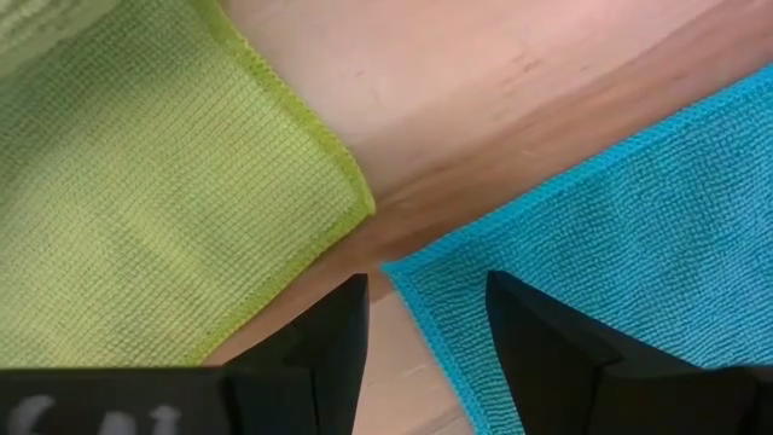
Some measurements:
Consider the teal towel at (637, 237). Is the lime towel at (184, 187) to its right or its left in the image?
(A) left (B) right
(A)
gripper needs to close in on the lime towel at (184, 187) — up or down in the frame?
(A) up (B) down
(A)
